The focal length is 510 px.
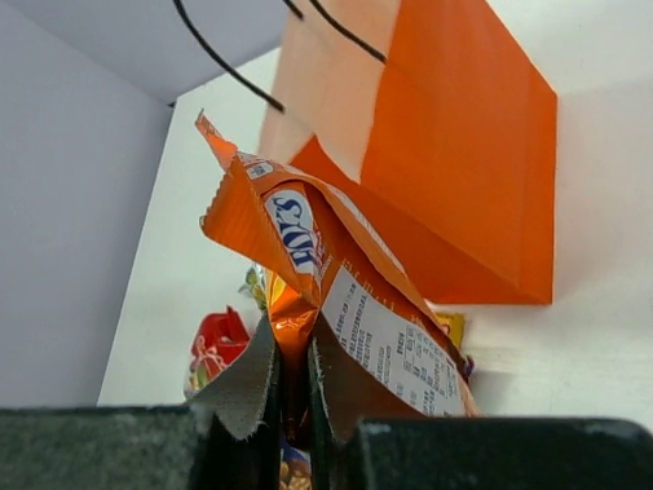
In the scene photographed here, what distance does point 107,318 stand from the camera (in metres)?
0.91

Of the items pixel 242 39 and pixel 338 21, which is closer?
pixel 338 21

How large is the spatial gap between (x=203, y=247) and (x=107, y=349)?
0.30 m

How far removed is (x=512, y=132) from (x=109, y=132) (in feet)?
2.63

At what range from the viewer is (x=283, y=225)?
5.06 inches

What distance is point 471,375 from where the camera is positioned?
1.508 ft

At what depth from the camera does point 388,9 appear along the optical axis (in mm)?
297

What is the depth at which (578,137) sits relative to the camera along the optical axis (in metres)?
0.47

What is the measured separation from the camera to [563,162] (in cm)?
47.4

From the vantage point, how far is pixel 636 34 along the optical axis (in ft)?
1.55

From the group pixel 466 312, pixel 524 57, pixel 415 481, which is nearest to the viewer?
pixel 415 481

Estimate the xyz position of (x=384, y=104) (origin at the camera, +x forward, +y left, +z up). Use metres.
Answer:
(0.281, -0.032, 0.078)

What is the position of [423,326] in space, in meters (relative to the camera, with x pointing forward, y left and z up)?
(0.169, -0.032, -0.027)

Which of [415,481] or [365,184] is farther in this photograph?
[365,184]

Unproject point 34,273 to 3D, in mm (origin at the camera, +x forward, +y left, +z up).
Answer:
(821, 487, -47)

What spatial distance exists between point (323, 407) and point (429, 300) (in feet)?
1.38

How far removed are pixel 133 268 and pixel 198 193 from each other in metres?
0.20

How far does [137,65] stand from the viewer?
0.96 meters

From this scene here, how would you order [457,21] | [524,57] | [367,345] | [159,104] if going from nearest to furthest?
[367,345], [457,21], [524,57], [159,104]

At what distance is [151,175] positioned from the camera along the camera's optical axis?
102.3 centimetres

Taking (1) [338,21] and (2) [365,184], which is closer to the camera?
(2) [365,184]

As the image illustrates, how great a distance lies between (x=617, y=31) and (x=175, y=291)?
661 mm

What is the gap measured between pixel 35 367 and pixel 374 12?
791 millimetres
